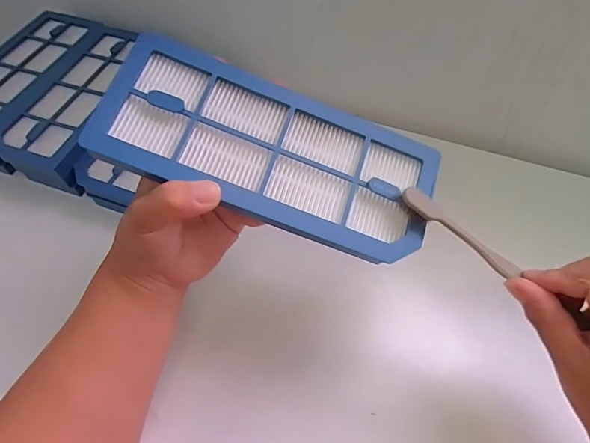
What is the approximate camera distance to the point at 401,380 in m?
0.34

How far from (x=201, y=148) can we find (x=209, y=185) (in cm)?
3.3

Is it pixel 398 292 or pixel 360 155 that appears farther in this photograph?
pixel 398 292

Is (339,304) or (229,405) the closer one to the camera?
(229,405)

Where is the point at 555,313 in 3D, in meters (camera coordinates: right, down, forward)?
(0.145, 0.051, 0.232)

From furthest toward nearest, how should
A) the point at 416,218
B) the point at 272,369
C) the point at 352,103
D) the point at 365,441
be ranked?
the point at 352,103 → the point at 272,369 → the point at 365,441 → the point at 416,218

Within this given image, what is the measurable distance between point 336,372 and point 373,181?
179mm

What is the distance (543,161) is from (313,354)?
32.6 centimetres

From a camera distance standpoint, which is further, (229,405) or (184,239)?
(229,405)

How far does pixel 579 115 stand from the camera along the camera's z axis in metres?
0.40

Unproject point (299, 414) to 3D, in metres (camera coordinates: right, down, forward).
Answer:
(0.004, 0.155, 0.337)

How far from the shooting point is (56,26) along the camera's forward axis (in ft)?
1.65

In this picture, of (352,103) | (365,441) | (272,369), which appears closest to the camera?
(365,441)

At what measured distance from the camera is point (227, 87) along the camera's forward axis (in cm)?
26.5

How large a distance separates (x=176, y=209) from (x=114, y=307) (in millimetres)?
85

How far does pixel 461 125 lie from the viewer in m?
0.46

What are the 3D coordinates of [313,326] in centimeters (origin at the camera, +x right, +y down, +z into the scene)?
(1.7, 9.3, 37.2)

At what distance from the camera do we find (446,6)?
0.37m

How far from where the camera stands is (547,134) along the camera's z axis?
1.411 feet

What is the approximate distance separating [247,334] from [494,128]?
0.33 meters

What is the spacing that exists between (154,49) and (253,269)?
202 mm

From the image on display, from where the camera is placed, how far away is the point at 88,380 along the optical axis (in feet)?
0.84

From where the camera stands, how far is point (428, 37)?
38.8 centimetres
